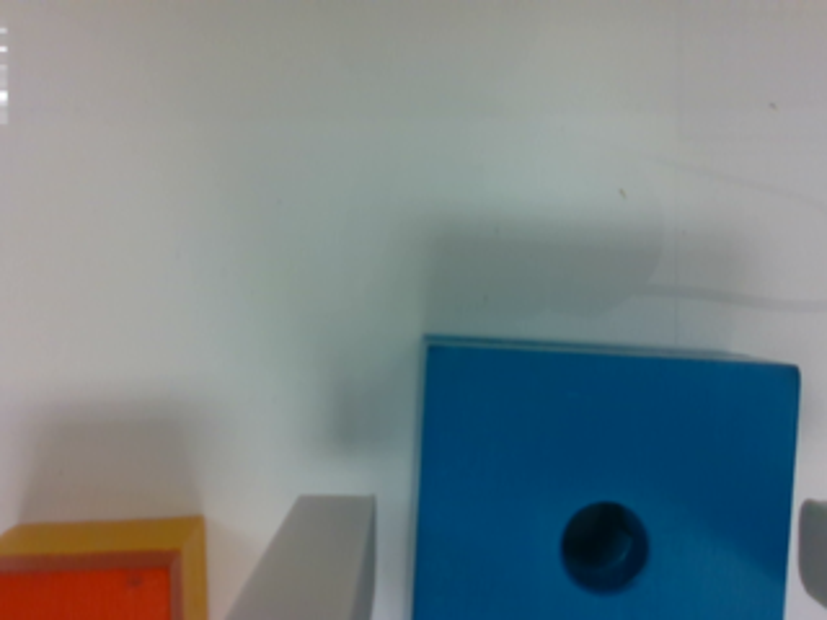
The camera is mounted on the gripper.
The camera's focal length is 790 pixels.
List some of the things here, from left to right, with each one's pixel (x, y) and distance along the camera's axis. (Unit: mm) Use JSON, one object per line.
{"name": "red and yellow block", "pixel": [143, 569], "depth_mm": 145}
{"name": "blue block", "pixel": [556, 481], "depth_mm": 142}

